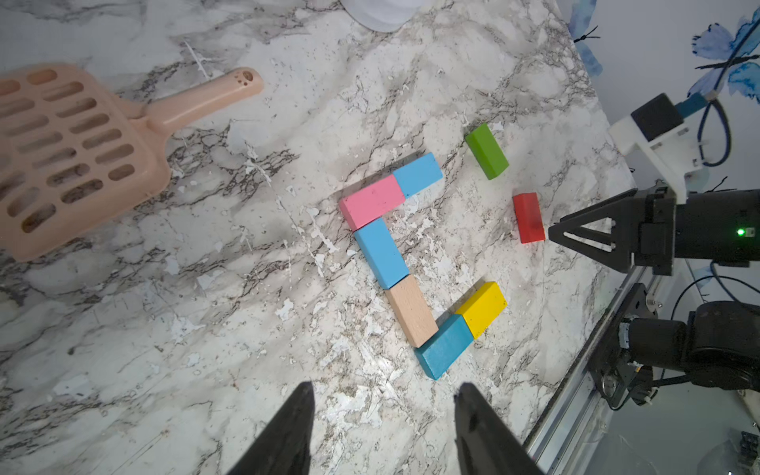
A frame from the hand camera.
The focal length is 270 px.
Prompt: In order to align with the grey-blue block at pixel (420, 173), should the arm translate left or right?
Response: Right.

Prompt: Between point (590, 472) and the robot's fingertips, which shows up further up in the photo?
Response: The robot's fingertips.

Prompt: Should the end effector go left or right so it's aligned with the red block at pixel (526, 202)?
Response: Right.

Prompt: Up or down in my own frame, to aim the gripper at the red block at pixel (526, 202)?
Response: Down.

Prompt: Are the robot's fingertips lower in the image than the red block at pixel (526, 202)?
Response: Yes.

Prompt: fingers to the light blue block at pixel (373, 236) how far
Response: 162 millimetres.

